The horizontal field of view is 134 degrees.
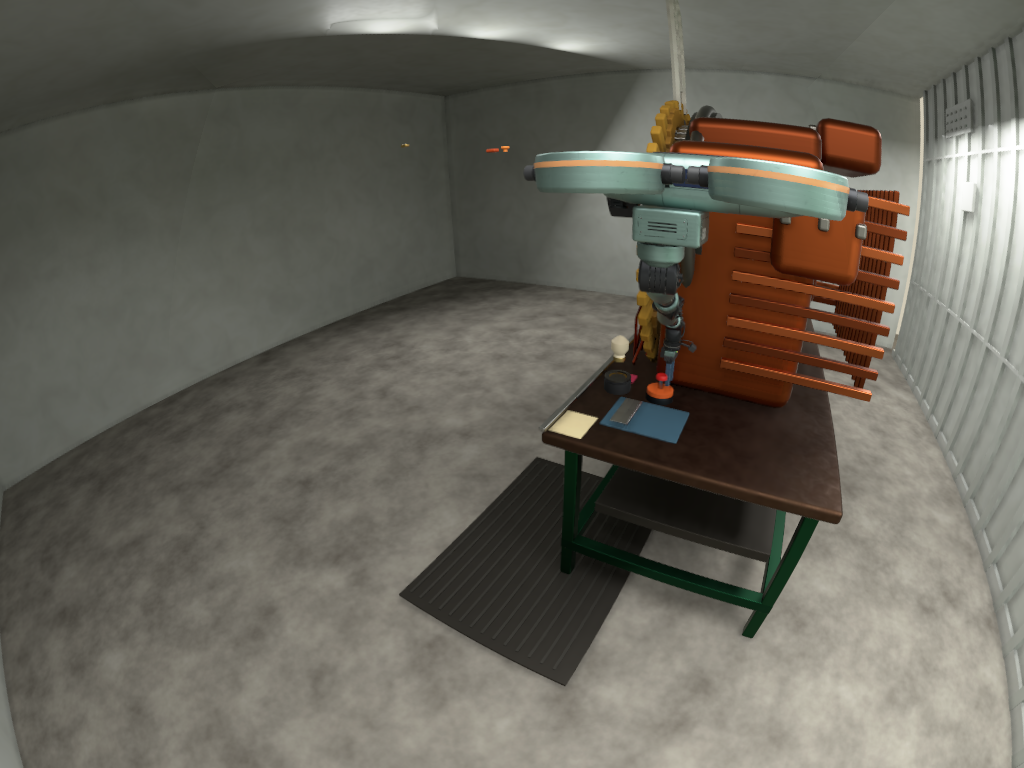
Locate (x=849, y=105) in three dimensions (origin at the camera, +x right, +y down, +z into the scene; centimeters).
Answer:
(391.5, -323.1, 326.8)

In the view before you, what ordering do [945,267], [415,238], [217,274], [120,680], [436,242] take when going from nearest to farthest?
[120,680]
[945,267]
[217,274]
[415,238]
[436,242]

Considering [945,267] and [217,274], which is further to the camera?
[217,274]

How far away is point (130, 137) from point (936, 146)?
7.993m

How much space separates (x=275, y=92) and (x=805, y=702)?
21.804 ft

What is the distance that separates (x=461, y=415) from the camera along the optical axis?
10.561 feet

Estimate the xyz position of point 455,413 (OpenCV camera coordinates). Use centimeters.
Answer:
(-42.2, 22.0, 324.9)

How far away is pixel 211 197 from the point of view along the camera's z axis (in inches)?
143.11

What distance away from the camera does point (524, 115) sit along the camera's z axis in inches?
219.79

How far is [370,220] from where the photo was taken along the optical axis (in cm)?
563.2

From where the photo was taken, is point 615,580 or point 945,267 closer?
point 615,580

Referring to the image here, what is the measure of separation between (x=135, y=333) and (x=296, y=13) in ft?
10.967

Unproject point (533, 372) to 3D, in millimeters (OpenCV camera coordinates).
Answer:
(188, -101, 3830)

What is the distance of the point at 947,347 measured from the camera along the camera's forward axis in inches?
96.47

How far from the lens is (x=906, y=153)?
3.090 metres

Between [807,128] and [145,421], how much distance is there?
17.338 feet

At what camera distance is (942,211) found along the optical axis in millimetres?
2502

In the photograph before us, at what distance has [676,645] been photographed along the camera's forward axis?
4.833 feet

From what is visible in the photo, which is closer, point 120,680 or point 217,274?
point 120,680

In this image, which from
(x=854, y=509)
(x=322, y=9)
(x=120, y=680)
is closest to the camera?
(x=120, y=680)

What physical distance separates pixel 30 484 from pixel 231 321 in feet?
9.604

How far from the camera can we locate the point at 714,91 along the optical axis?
13.522ft

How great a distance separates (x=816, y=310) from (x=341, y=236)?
550.3 centimetres
